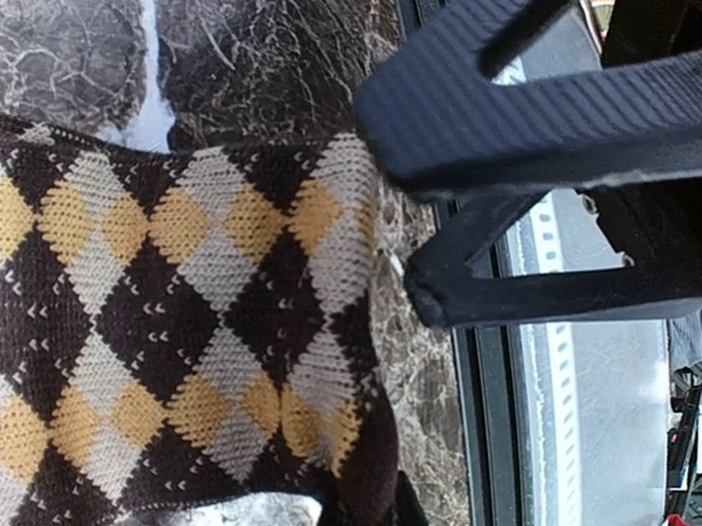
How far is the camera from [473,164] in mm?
50

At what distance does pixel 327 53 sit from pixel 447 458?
15.9 centimetres

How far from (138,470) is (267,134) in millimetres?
96

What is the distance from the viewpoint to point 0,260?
7.1cm

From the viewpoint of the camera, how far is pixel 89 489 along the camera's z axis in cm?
7.9

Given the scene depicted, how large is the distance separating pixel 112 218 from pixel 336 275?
0.05 meters

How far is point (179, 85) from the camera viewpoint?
0.370ft

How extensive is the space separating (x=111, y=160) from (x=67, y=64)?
0.03 metres

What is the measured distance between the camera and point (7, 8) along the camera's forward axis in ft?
0.26

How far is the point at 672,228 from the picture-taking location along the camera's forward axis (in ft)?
0.31

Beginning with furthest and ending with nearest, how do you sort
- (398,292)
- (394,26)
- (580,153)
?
(394,26) → (398,292) → (580,153)

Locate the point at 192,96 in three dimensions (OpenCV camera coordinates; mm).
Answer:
(-43, -44, 116)

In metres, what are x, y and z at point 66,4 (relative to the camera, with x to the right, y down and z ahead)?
(-0.073, -0.064, 0.090)

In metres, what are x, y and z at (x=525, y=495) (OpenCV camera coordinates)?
(0.090, 0.122, 0.213)

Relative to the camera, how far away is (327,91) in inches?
5.96

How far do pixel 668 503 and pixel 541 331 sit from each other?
59.5 centimetres

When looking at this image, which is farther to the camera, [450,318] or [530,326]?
[530,326]

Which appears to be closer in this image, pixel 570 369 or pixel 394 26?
pixel 394 26

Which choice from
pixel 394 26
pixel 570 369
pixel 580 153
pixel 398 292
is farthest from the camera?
pixel 570 369

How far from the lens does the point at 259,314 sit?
3.86 inches

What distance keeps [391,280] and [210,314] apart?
78mm

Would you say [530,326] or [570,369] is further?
[570,369]

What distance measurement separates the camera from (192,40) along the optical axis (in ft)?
0.38
